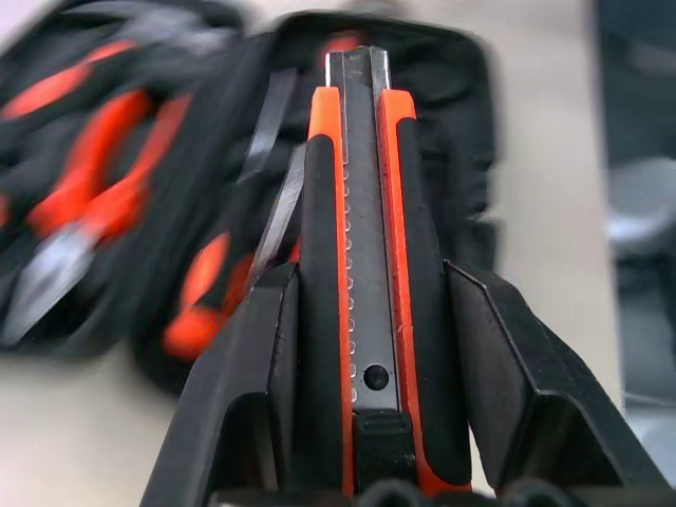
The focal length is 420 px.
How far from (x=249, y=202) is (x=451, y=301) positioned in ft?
0.44

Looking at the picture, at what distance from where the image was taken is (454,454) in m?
0.07

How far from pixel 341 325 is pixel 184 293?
4.37 inches

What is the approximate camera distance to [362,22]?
0.26 m

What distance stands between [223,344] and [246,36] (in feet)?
0.78

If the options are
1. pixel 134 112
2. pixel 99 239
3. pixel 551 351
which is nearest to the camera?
pixel 551 351

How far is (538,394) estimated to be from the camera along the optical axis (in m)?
0.06

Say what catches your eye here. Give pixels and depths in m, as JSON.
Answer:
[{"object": "orange-black utility knife", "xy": [359, 264], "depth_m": 0.090}]

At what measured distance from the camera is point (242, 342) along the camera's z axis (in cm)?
6.2

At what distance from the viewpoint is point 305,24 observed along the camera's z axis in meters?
0.26

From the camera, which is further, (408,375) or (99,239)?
(99,239)

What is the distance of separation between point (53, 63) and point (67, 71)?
16mm

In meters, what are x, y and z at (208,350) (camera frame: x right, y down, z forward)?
(-0.020, 0.014, 0.064)

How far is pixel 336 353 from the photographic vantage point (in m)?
0.08

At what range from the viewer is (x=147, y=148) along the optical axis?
205 millimetres

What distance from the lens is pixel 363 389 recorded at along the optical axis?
77 millimetres

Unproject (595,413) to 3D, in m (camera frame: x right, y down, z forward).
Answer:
(0.034, 0.021, 0.054)

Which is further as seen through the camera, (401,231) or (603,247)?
(603,247)
